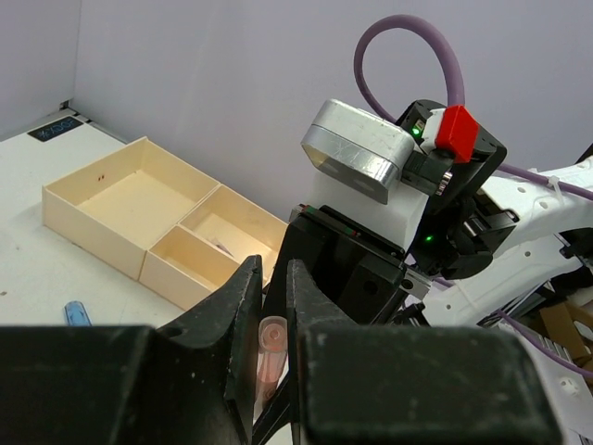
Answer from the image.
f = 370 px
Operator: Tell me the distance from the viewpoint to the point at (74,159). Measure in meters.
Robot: Roughly 0.649 meters from the viewpoint.
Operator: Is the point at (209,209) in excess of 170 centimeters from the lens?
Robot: no
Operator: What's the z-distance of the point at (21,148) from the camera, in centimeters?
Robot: Its depth is about 61.5 centimeters.
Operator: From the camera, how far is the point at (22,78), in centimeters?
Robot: The point at (22,78) sits about 63.3 centimeters away.
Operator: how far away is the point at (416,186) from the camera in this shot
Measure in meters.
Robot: The camera is 0.158 meters from the point at (416,186).
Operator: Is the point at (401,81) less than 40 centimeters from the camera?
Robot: no
